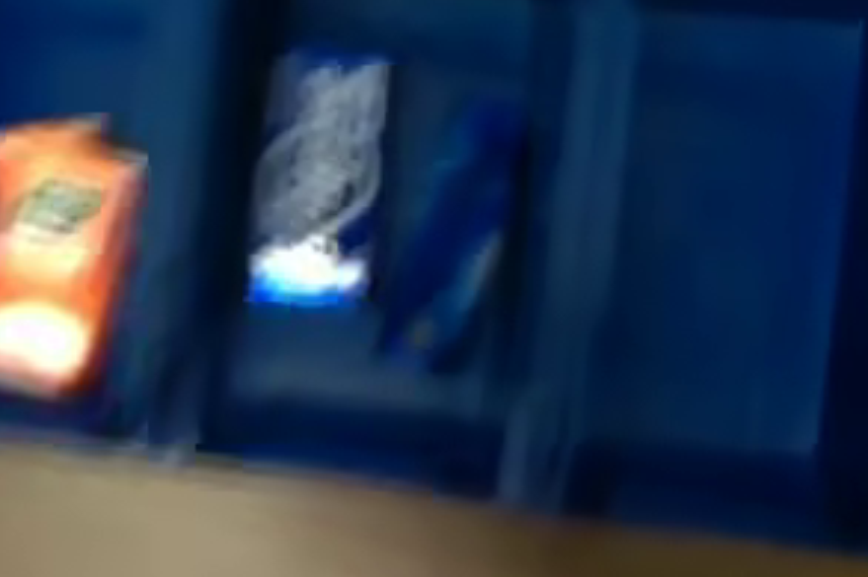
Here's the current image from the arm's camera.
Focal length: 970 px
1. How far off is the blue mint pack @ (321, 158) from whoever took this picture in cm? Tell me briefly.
The camera is 28 cm from the blue mint pack @ (321, 158).
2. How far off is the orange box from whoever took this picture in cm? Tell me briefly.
The camera is 26 cm from the orange box.
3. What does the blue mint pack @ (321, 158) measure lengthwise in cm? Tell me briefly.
Best guess, 7 cm.
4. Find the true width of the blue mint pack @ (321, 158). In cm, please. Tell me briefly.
4 cm, roughly.
